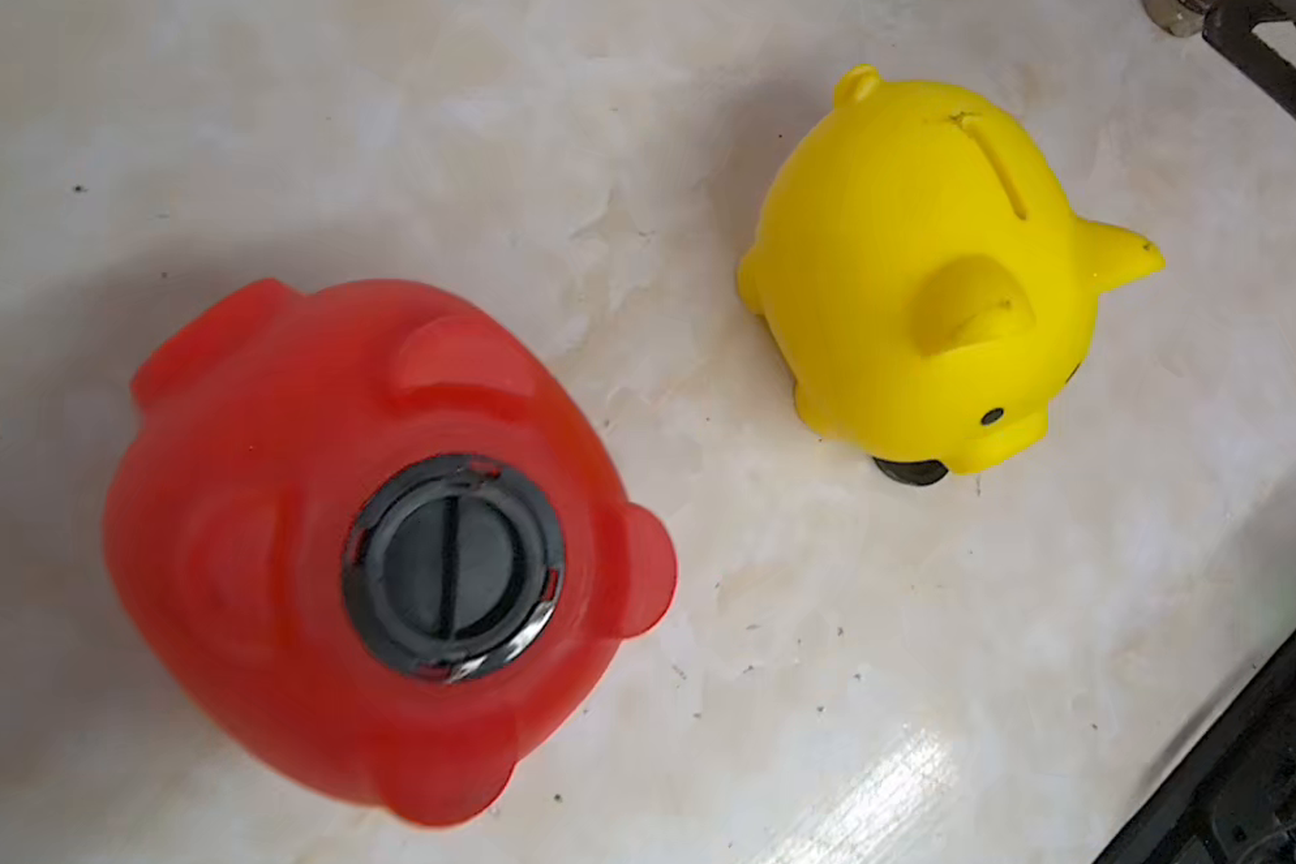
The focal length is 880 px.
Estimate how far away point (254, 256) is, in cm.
26.8
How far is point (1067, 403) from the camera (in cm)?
37.3
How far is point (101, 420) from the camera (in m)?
0.243
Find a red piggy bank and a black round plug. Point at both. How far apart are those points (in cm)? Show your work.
Red piggy bank: at (364, 557), depth ≈ 17.4 cm
Black round plug: at (453, 567), depth ≈ 18.5 cm
Difference in the image plane ≈ 1.4 cm
Depth difference = 18.5 - 17.4 = 1.1 cm
Straight-line distance = √(difference in the image plane² + depth difference²) = √(1.4² + 1.1²) = 1.8 cm
